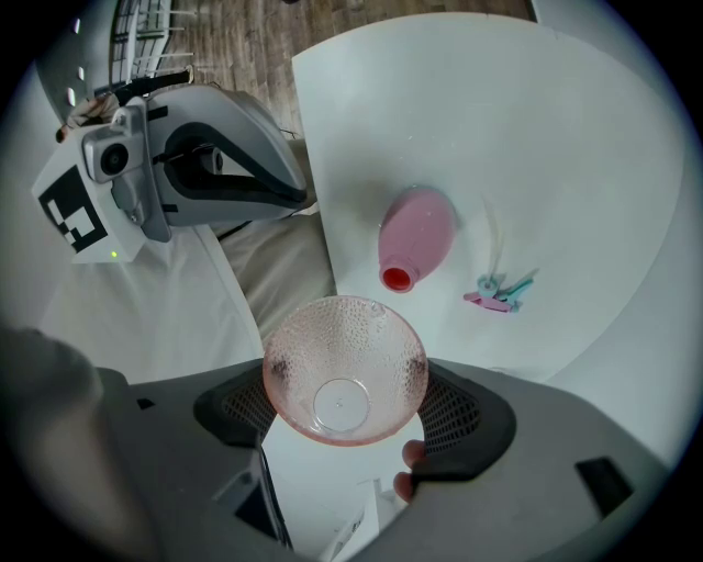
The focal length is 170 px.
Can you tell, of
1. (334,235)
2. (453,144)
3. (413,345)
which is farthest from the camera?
(334,235)

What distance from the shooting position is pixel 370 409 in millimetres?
73

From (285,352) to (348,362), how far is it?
0.032m

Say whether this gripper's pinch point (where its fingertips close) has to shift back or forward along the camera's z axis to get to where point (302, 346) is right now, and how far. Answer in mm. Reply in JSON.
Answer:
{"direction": "back", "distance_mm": 29}

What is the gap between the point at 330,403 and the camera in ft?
0.247

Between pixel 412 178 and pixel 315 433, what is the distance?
10.70 inches

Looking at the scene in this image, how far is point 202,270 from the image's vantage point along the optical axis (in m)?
0.161

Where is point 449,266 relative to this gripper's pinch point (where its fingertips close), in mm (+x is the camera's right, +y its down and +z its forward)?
(167, -74, 135)

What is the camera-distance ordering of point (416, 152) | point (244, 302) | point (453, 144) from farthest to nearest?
point (244, 302) > point (416, 152) > point (453, 144)

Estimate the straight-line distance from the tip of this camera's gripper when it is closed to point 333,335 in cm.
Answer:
3.5

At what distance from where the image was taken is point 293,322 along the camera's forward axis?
3.03 inches

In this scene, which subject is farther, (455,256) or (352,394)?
(455,256)

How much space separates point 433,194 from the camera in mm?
174

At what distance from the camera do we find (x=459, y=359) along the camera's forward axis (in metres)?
0.355

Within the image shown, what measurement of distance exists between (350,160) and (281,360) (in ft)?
0.879

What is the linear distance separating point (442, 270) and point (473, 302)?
7.9 centimetres

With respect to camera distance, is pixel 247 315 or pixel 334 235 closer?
pixel 247 315

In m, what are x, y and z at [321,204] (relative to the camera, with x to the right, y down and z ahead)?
(-0.053, -0.141, 0.297)

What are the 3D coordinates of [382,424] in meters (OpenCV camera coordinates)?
(0.017, 0.073, 0.067)

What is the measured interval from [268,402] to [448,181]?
0.276 metres

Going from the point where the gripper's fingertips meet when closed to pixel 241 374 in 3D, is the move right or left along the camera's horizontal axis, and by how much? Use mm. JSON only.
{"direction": "left", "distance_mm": 39}

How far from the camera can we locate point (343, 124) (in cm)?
19.0

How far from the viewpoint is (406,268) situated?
12.2 cm

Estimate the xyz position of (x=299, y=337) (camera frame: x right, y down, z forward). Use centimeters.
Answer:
(-2.5, 2.9, 7.8)

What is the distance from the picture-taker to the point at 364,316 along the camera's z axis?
8.1 centimetres

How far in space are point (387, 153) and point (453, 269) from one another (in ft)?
0.657

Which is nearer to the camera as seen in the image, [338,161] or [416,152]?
[416,152]
